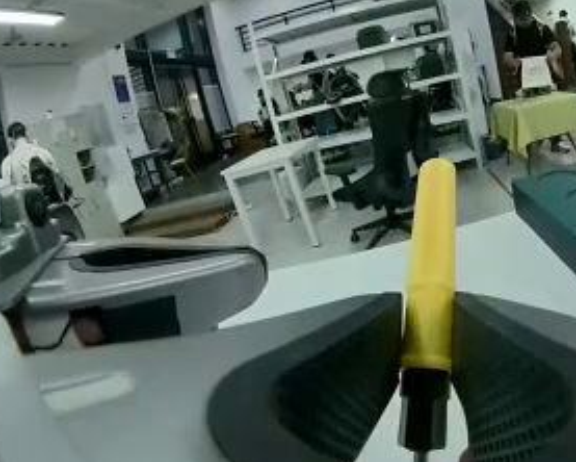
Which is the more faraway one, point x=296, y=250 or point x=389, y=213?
Point x=296, y=250
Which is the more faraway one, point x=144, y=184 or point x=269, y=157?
Point x=144, y=184
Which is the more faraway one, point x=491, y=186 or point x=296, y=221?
Point x=296, y=221
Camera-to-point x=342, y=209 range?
10.2 ft
